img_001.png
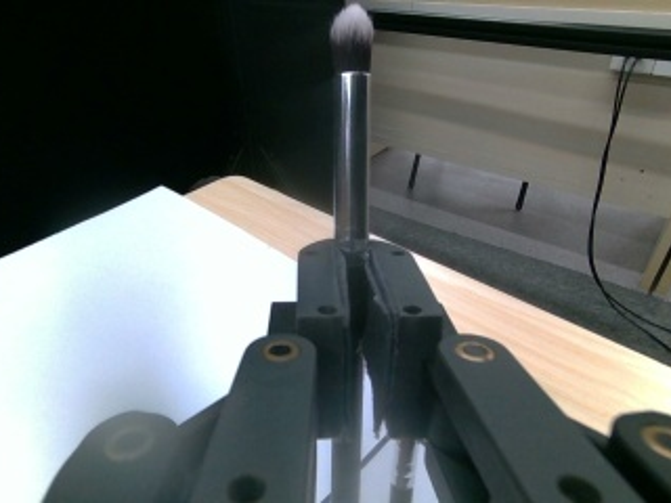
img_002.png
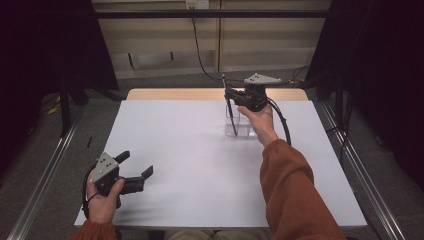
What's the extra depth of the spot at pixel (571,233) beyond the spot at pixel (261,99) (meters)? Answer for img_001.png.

0.500

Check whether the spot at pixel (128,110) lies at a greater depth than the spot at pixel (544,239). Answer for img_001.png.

No.

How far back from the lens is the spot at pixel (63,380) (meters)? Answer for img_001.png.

0.301

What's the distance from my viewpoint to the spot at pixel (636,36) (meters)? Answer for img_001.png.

0.735

